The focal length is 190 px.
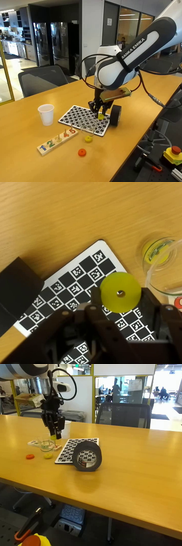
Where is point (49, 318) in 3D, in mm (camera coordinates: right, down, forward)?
(-25, 28, 112)

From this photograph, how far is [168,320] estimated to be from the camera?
0.106m

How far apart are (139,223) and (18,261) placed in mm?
171

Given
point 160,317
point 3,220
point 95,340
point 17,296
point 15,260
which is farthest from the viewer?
point 3,220

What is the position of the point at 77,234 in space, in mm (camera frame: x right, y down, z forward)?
(-20, -55, 267)

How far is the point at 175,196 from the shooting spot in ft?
0.824

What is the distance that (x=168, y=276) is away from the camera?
11.61 inches

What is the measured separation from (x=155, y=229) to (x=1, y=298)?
219 mm

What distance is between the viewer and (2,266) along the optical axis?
284 mm

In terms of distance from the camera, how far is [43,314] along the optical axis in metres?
0.300

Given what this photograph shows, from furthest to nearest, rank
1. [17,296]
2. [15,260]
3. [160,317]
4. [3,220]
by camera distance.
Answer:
1. [3,220]
2. [15,260]
3. [17,296]
4. [160,317]

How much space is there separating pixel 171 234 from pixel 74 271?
0.150 meters

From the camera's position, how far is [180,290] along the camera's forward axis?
29.4 centimetres

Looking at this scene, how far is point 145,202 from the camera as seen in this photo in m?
0.253

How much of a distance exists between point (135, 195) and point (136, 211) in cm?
2.1

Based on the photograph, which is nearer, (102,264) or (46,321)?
(46,321)

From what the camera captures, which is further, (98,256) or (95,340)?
(98,256)

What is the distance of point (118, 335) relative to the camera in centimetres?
9.1

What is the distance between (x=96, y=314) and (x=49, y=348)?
38mm

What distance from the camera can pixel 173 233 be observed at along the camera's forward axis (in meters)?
0.270

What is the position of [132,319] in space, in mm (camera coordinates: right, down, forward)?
(70, 78, 314)

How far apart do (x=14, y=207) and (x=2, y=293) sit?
0.419 ft
